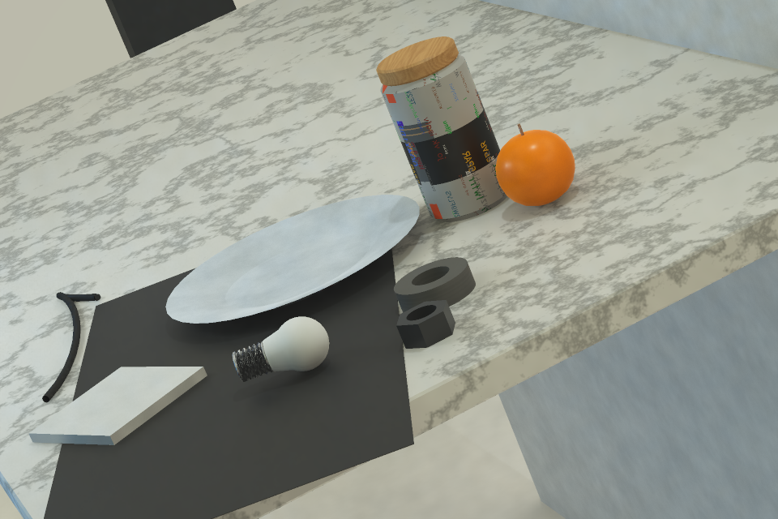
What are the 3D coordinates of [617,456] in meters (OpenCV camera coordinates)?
(0.297, 0.256, 3.117)

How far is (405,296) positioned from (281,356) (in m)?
0.11

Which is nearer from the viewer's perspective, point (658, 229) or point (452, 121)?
point (658, 229)

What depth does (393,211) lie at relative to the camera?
2112 millimetres

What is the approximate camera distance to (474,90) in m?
2.05

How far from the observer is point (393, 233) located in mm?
2056

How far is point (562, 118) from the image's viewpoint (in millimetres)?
2228

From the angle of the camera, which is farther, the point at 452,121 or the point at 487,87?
the point at 487,87

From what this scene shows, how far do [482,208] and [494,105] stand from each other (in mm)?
323

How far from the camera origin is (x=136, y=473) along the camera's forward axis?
1797 mm

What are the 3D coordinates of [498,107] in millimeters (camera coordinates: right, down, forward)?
(107, -149, 2344)

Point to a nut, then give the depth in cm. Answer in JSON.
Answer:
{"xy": [425, 324], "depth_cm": 180.8}

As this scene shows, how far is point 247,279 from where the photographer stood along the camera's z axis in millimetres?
2121

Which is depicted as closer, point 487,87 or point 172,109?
point 487,87

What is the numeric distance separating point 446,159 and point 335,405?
0.34m

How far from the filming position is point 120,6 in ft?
13.26

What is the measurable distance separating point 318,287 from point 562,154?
0.760 ft

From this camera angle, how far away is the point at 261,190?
7.832ft
